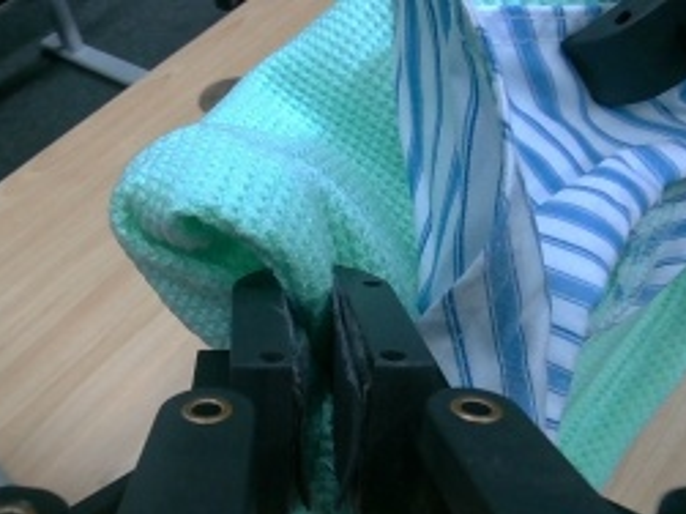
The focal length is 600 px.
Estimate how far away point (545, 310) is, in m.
0.101
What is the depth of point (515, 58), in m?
0.129
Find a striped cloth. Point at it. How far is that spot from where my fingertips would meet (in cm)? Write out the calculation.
Where the fingertips would meet: at (318, 339), depth ≈ 11.2 cm
Striped cloth: at (608, 184), depth ≈ 12.7 cm
Forward = object depth - fingertip depth = 12.7 - 11.2 = 1.5 cm
Right of the fingertips ≈ 6.4 cm
Down from the fingertips ≈ -3.3 cm
Straight-line distance = √(forward² + right² + down²) = √(1.5² + 6.4² + (-3.3)²) = 7.4 cm
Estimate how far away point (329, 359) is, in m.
0.107
